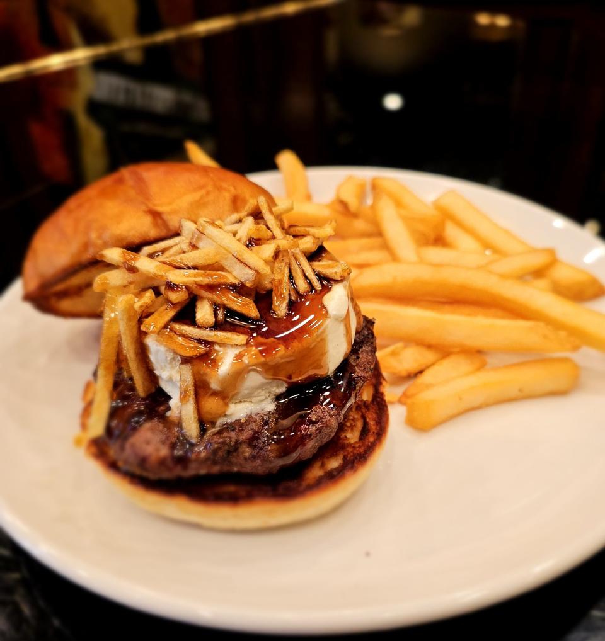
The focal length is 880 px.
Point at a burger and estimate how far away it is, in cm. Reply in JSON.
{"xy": [213, 347], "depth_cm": 28.9}
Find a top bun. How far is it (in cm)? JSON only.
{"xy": [122, 225], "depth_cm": 35.0}
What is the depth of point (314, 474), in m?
0.313
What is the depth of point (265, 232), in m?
0.312
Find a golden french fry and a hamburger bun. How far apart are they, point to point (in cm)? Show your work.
Golden french fry: pixel (465, 329), depth ≈ 35.7 cm
Hamburger bun: pixel (275, 488), depth ≈ 30.9 cm
Difference across the image ≈ 9.4 cm
Depth difference = 35.7 - 30.9 = 4.8 cm
Straight-line distance = sqrt(difference across the image^2 + depth difference^2) = sqrt(9.4^2 + 4.8^2) = 10.6 cm
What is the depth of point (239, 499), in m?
0.306
